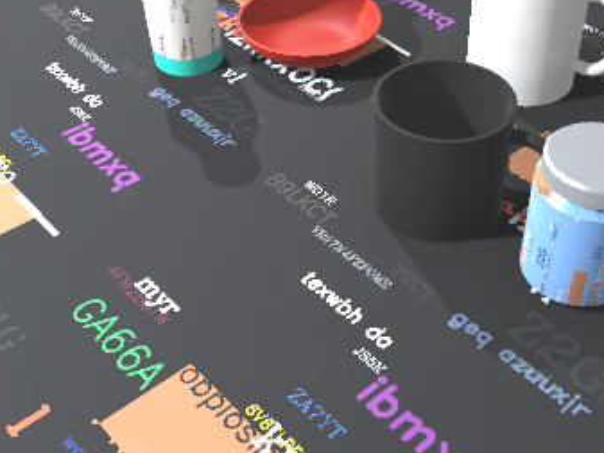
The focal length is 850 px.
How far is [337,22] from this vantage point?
0.750 metres

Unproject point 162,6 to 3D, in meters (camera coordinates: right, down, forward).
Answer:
(-0.105, -0.168, 0.669)

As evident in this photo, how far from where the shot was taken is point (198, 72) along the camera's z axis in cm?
70.9

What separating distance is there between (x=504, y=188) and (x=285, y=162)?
0.162m

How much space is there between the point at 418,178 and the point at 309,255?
8.8 centimetres

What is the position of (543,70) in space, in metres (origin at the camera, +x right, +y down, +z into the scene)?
(0.185, -0.120, 0.638)

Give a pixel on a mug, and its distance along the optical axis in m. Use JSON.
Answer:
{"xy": [538, 13], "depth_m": 0.604}

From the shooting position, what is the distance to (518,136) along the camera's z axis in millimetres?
517

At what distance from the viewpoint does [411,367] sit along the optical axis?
48.2cm

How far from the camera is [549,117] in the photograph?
2.126 feet

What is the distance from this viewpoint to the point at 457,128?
0.595m

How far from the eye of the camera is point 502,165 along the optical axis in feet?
1.741

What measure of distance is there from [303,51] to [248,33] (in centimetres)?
4.8

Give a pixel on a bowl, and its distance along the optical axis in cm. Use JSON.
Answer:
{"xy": [309, 24], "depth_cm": 75.4}

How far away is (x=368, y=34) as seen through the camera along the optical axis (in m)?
0.716
